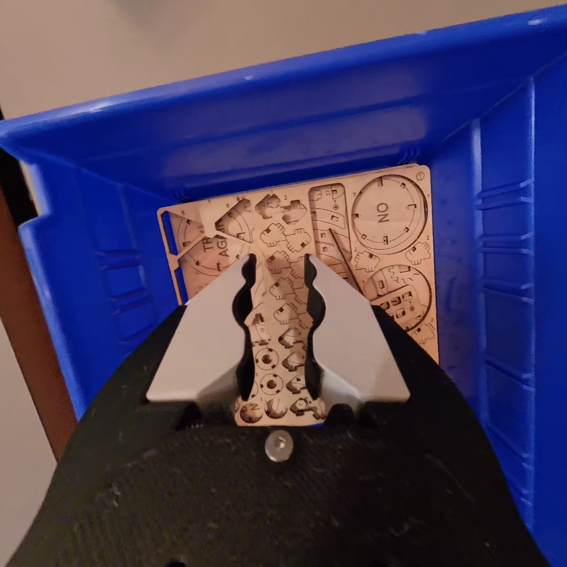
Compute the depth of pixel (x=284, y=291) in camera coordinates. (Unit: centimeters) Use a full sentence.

Pixel (x=284, y=291) lies at roughly 17.5 centimeters from the camera.

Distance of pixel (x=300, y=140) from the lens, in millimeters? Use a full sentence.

The distance between the lens and pixel (x=300, y=140) is 120 millimeters.

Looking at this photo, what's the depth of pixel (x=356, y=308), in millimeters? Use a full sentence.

The z-distance from the camera to pixel (x=356, y=308) is 94 millimeters.

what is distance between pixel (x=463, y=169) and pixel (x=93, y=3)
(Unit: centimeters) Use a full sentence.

distance from pixel (x=463, y=169) to pixel (x=93, y=3) is roughly 26.7 centimeters

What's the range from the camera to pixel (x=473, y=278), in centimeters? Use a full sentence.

Pixel (x=473, y=278) is at a depth of 14.1 centimeters.

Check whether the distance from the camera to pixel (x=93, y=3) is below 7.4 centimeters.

No.

